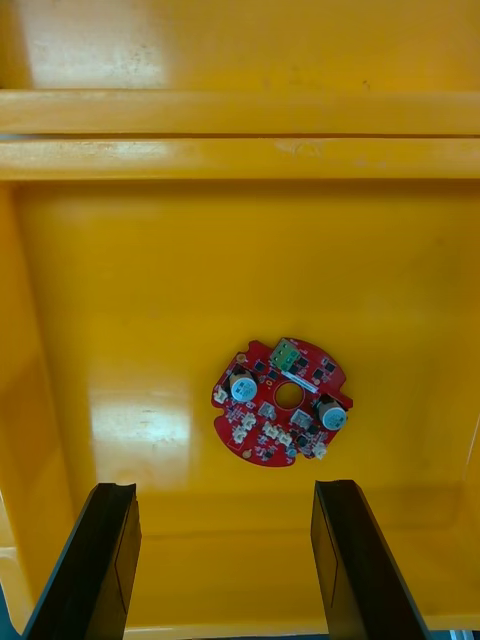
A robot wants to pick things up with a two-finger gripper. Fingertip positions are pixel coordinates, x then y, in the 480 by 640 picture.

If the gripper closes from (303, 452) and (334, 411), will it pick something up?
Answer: No

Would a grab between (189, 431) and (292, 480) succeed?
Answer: No

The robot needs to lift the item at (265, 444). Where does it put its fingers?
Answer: [[202, 411], [308, 462]]

